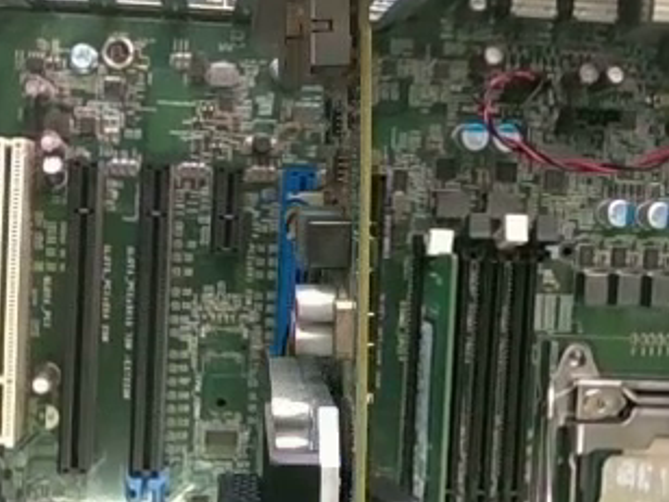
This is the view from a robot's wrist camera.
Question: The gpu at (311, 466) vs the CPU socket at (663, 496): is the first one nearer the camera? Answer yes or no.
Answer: yes

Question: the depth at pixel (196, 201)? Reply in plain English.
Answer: 0.248 meters or so.

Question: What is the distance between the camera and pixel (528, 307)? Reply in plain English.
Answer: 0.259 meters from the camera.

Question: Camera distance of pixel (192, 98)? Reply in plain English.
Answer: Looks like 0.247 meters.

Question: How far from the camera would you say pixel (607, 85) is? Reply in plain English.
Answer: Around 0.257 meters.

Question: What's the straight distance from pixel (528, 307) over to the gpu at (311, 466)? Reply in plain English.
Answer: I'd say 0.147 meters.

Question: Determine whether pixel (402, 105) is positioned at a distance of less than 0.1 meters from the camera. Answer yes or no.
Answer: no

